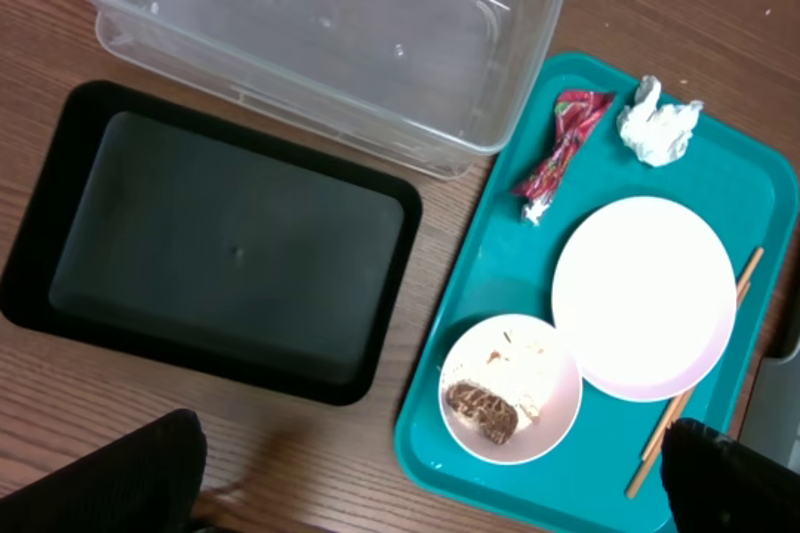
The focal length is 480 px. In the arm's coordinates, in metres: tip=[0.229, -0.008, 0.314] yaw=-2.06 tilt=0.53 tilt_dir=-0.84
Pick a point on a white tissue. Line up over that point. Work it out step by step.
White tissue: pixel (657, 128)
Going straight down, the gripper lands at: (358, 320)
Error right in the image ≈ 0.259 m
Error up in the image ≈ 0.173 m
Image right, in the arm's axes = (cos(yaw), sin(yaw)) = (cos(-2.06), sin(-2.06)) = (-0.470, -0.883)
Image up, in the arm's axes = (-sin(yaw), cos(yaw)) = (0.883, -0.470)
Move = error right × image right + error up × image up = 0.259 × (-0.470, -0.883) + 0.173 × (0.883, -0.470) = (0.031, -0.310) m
Goal = tip + move = (0.229, -0.008) + (0.031, -0.310) = (0.260, -0.318) m
Distance to move = √(0.031² + (-0.310)²) = 0.312 m
Lined up to begin with (within 0.02 m)? 0.312 ≥ 0.02, so no
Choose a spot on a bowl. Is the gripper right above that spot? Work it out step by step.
Bowl: pixel (557, 382)
Going straight down, the gripper lands at: (358, 320)
Error right in the image ≈ 0.167 m
Error up in the image ≈ -0.052 m
Image right, in the arm's axes = (cos(yaw), sin(yaw)) = (cos(-2.06), sin(-2.06)) = (-0.470, -0.883)
Image up, in the arm's axes = (-sin(yaw), cos(yaw)) = (0.883, -0.470)
Move = error right × image right + error up × image up = 0.167 × (-0.470, -0.883) + (-0.052) × (0.883, -0.470) = (-0.124, -0.123) m
Goal = tip + move = (0.229, -0.008) + (-0.124, -0.123) = (0.105, -0.131) m
Distance to move = √((-0.124)² + (-0.123)²) = 0.175 m
Lined up (within 0.02 m)? 0.175 ≥ 0.02, so no
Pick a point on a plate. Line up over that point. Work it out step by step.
Plate: pixel (643, 282)
Going straight down, the gripper lands at: (358, 320)
Error right in the image ≈ 0.265 m
Error up in the image ≈ 0.036 m
Image right, in the arm's axes = (cos(yaw), sin(yaw)) = (cos(-2.06), sin(-2.06)) = (-0.470, -0.883)
Image up, in the arm's axes = (-sin(yaw), cos(yaw)) = (0.883, -0.470)
Move = error right × image right + error up × image up = 0.265 × (-0.470, -0.883) + 0.036 × (0.883, -0.470) = (-0.093, -0.251) m
Goal = tip + move = (0.229, -0.008) + (-0.093, -0.251) = (0.136, -0.259) m
Distance to move = √((-0.093)² + (-0.251)²) = 0.268 m
Lined up to begin with (within 0.02 m)? 0.268 ≥ 0.02, so no
